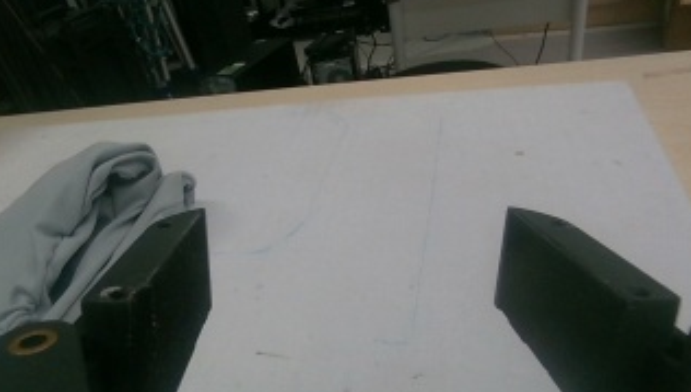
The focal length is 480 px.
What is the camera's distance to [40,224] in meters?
0.247

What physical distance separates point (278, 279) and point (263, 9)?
3.183 metres

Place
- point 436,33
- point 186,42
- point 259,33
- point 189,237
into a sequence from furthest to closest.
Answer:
point 259,33, point 186,42, point 436,33, point 189,237

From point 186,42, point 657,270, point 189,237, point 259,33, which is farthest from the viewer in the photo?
point 259,33

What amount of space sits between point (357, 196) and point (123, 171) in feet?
0.453

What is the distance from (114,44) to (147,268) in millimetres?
2183

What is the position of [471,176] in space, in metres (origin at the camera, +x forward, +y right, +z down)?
(0.291, 0.075, -0.012)

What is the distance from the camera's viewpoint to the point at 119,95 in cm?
195.9

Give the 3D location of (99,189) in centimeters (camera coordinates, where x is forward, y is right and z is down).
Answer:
(25.9, -13.9, -0.4)

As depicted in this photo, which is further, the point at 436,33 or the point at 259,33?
the point at 259,33

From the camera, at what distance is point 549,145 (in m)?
0.303

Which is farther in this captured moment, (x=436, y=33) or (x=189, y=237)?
(x=436, y=33)

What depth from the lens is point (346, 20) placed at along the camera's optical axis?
275.5 centimetres

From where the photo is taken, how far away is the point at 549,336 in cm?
8.6

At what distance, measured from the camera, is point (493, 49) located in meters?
1.936

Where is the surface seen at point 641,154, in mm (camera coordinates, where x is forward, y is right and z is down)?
(280, 167, -23)

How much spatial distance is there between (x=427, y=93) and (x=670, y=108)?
17.8 centimetres

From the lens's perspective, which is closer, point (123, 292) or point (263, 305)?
point (123, 292)

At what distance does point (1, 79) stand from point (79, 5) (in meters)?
1.144

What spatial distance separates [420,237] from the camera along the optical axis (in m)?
0.252

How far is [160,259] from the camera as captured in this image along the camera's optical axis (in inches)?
3.05

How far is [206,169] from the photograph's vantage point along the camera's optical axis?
35.8 centimetres

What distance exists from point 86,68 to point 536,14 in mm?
1646
